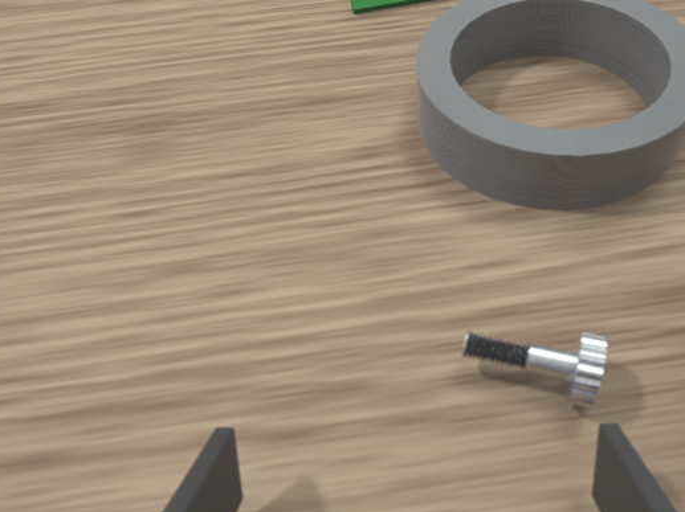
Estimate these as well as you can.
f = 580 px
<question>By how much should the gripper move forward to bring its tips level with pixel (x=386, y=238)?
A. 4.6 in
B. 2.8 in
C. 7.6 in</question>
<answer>B. 2.8 in</answer>
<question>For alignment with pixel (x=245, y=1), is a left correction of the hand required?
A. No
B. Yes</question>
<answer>B. Yes</answer>
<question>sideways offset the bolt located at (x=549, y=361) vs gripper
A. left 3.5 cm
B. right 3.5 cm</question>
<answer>B. right 3.5 cm</answer>
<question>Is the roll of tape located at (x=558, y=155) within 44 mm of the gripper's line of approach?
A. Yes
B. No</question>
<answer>B. No</answer>
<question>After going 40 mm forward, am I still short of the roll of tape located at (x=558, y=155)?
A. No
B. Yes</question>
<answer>B. Yes</answer>
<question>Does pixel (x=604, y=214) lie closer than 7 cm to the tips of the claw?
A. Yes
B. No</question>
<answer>B. No</answer>
